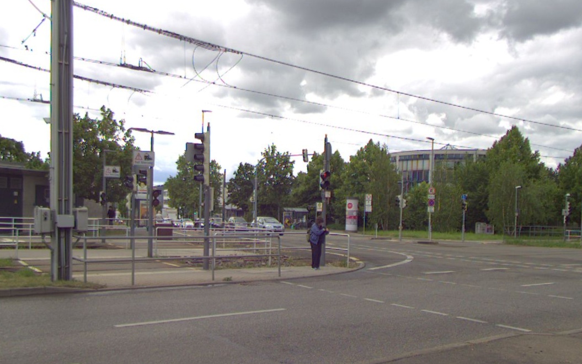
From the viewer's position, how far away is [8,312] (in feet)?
24.1

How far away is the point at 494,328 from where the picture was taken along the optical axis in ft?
25.1

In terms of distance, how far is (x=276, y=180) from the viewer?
258 feet

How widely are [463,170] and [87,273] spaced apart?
62768 millimetres

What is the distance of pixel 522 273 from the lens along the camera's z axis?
15.6 metres

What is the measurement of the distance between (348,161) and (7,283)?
6906 centimetres

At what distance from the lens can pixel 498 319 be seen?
8.40 m

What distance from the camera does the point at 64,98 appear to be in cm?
1090

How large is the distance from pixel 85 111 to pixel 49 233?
21829 mm

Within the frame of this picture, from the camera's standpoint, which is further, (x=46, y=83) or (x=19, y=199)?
(x=19, y=199)

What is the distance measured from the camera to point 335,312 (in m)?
8.35

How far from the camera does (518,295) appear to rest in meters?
11.0

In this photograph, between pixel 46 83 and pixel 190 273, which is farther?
pixel 190 273

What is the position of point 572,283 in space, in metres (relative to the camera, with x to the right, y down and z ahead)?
(6.57, 2.32, 13.42)

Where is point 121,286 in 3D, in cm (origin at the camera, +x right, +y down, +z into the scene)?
(-335, 198, 1036)

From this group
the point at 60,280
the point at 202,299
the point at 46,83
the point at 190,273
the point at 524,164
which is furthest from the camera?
the point at 524,164

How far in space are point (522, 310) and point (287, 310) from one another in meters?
3.86

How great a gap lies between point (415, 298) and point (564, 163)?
7135 cm

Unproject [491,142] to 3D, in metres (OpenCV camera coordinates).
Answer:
(24.66, -4.60, 71.00)

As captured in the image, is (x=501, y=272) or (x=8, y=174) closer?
(x=501, y=272)

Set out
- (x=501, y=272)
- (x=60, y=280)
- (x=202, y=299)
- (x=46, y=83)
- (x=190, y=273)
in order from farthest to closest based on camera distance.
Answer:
(x=501, y=272), (x=190, y=273), (x=46, y=83), (x=60, y=280), (x=202, y=299)

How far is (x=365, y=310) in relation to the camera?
874cm

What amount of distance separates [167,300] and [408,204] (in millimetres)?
64718
